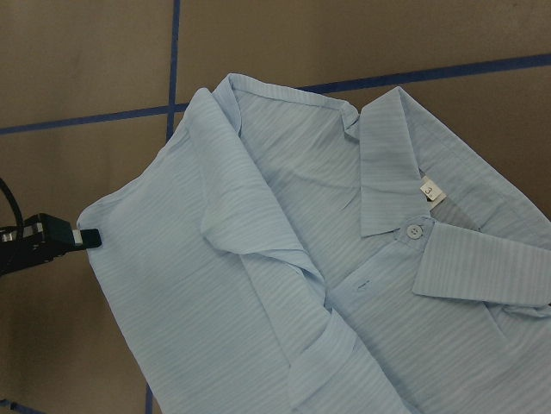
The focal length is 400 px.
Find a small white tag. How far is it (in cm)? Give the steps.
Position in the image: (431, 190)
Endpoints: (424, 184), (439, 202)
Span in the image = √((439 - 424)² + (202 - 184)²) = 23 px
Physical span ≈ 2.0 cm
Distance = focal length · physical span / span in the image = 400 · 2.0 / 23 = 34.8 cm
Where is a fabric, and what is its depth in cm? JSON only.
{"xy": [280, 271], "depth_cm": 38.1}
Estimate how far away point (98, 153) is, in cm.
51.6
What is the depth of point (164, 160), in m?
0.462
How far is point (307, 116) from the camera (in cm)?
39.7
